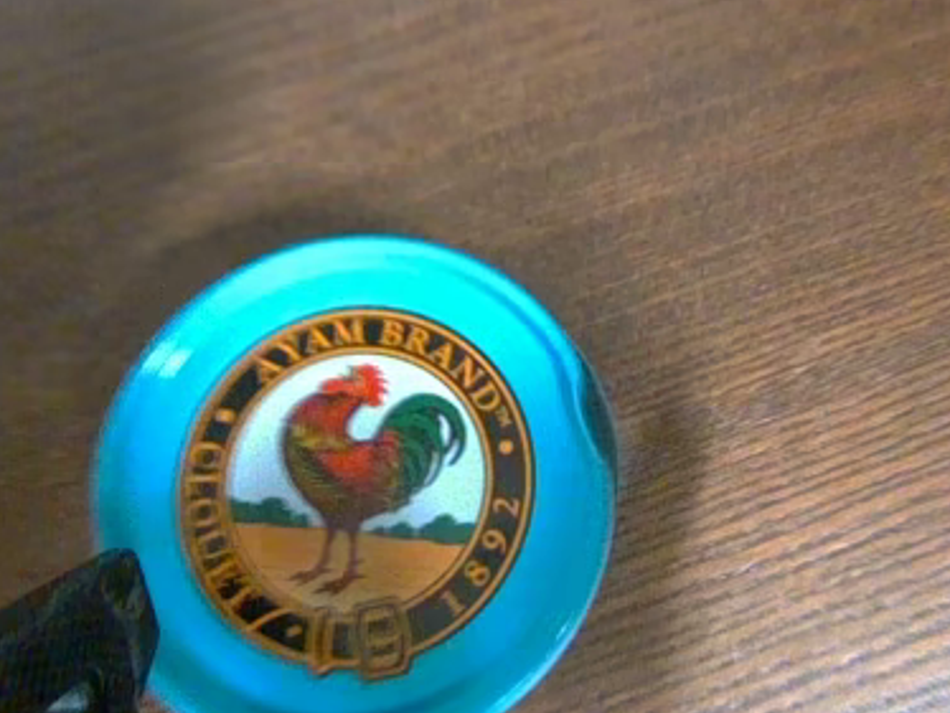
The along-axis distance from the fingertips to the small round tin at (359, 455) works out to 2.5 cm.
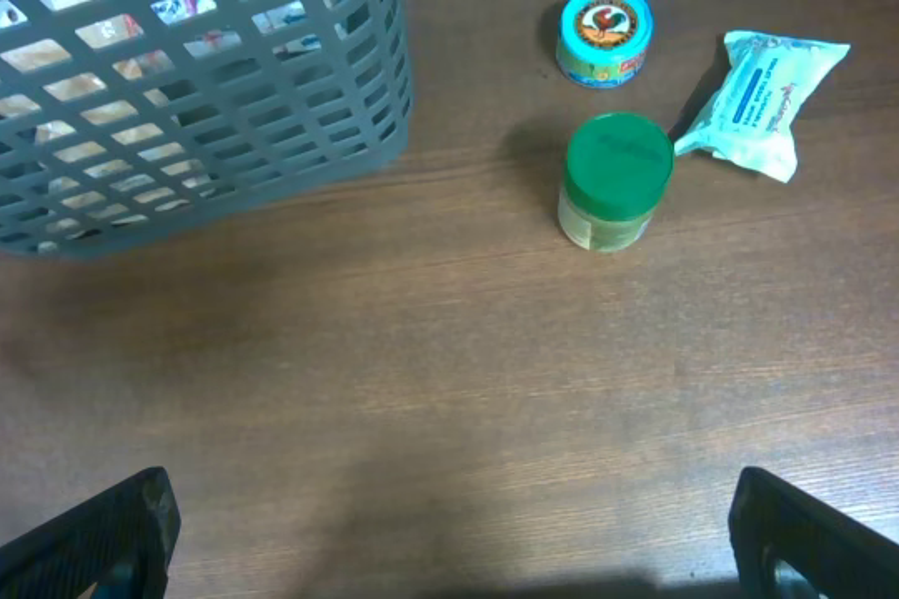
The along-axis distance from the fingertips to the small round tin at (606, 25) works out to 40.6 cm.
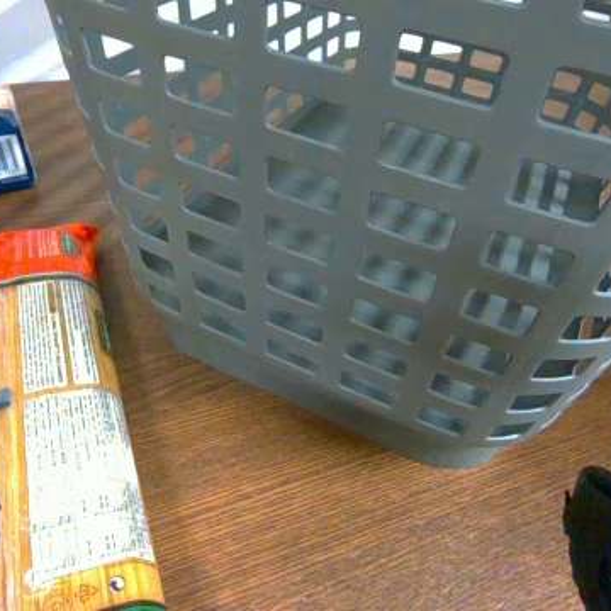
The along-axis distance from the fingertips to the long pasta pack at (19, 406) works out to 12.2 cm.
